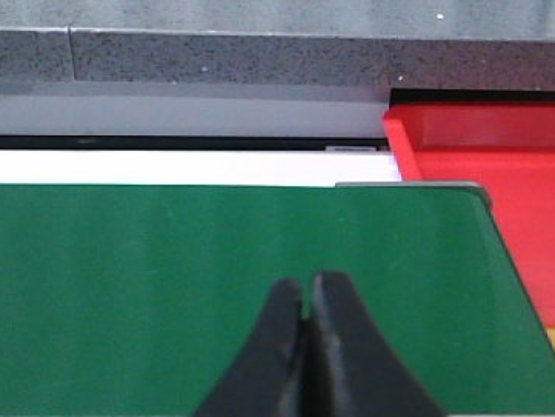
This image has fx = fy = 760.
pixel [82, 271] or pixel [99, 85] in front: pixel [82, 271]
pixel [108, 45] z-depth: 50.7 cm
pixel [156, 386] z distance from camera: 26.7 cm
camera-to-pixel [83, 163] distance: 54.0 cm
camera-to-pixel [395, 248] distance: 33.6 cm
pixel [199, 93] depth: 53.8 cm
